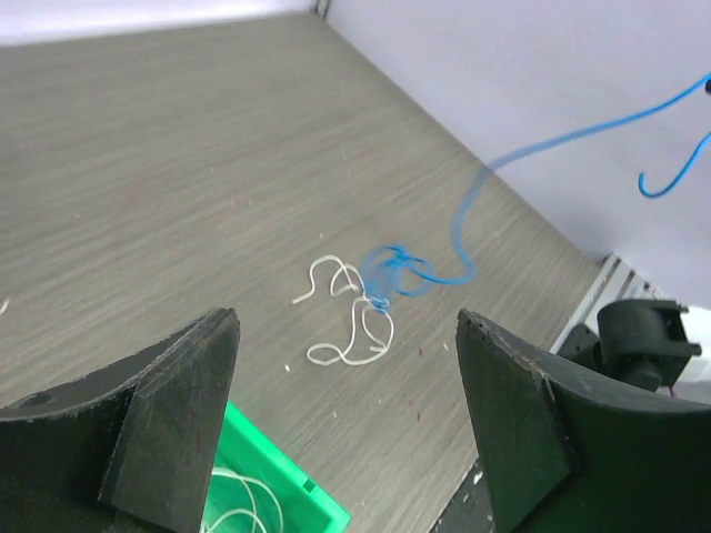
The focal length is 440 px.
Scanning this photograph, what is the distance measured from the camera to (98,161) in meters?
0.46

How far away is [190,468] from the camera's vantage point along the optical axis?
10.4cm

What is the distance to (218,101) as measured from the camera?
586 millimetres

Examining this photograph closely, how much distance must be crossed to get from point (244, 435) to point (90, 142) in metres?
0.38

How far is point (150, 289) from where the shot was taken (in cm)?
40.5

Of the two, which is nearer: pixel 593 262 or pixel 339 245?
pixel 339 245

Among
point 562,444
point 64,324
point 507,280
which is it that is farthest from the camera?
point 507,280

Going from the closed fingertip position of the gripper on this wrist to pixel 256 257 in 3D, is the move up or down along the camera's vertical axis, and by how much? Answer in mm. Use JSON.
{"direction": "up", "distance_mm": 31}

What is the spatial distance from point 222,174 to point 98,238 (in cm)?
15.8

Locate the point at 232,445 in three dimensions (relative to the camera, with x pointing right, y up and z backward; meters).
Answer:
(-0.089, -0.128, -0.313)

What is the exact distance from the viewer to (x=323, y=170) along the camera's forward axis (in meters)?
0.58

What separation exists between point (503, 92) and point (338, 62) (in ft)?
0.94

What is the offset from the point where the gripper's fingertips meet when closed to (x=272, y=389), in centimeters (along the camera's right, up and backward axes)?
(-7.3, -9.1, -24.5)

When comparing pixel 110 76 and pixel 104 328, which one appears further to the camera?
pixel 110 76

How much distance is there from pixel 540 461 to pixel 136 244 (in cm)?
42.8

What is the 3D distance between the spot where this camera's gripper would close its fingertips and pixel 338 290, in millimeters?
334

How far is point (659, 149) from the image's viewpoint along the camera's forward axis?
2.026 feet

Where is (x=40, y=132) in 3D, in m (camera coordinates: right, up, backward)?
(-0.335, 0.144, -0.457)

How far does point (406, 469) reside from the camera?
39.8 centimetres

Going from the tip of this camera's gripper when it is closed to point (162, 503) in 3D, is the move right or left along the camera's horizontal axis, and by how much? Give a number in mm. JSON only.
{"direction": "left", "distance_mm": 37}

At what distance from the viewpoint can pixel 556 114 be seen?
0.68m

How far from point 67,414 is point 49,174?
1.545ft

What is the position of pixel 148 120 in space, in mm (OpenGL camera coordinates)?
(-251, 179, -521)

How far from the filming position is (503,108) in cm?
72.9

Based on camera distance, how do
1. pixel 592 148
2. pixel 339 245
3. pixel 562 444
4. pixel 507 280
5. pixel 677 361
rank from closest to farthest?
1. pixel 562 444
2. pixel 677 361
3. pixel 339 245
4. pixel 507 280
5. pixel 592 148

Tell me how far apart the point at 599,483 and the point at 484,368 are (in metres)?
0.05
